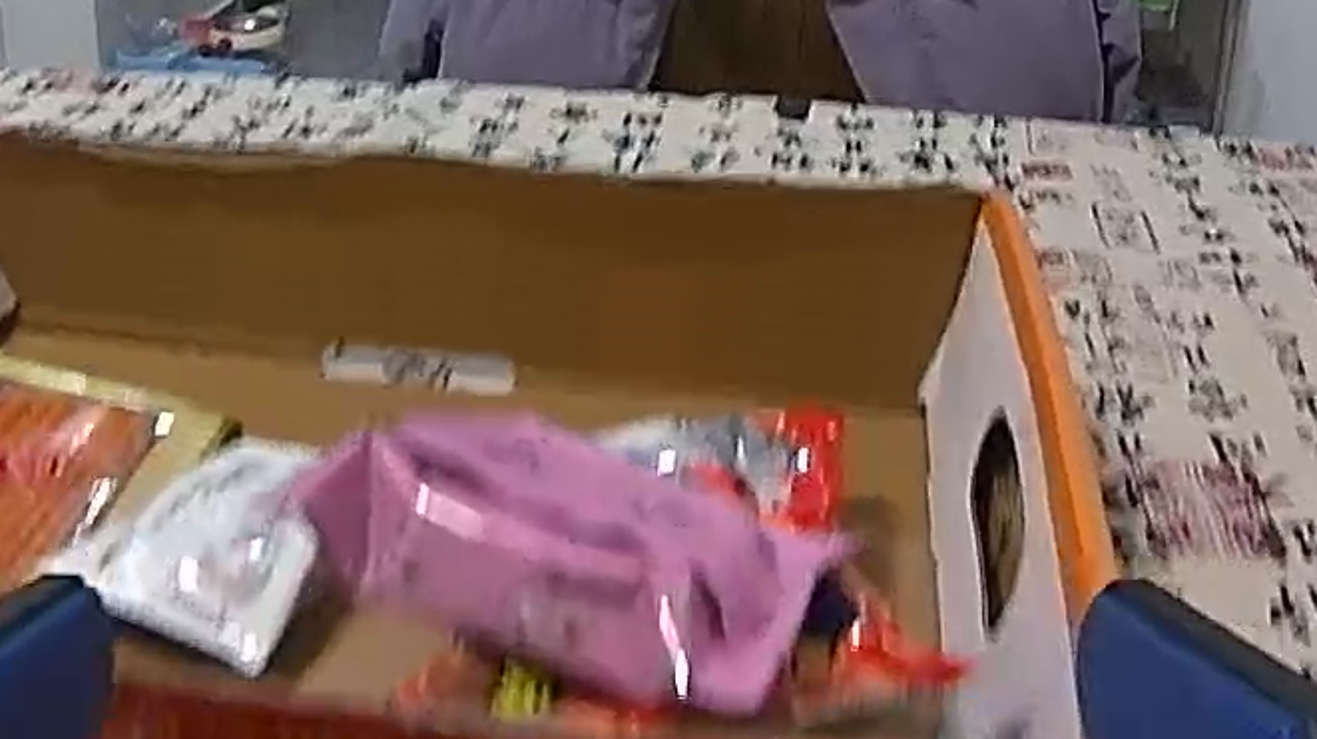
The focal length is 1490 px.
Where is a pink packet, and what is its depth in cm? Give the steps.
Location: (491, 524)
Edges: (321, 461), (794, 641)
Size in the image = √((794 − 321)² + (641 − 461)²) = 506 px
Physical size ≈ 8.2 cm
Distance from the camera = focal length × physical size ÷ size in the image = 1490 × 8.2 ÷ 506 = 24.1 cm
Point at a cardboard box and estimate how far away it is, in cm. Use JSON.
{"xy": [313, 299], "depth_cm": 43.6}
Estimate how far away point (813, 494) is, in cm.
32.8
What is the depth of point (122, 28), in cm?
291.8
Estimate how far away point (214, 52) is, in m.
2.97
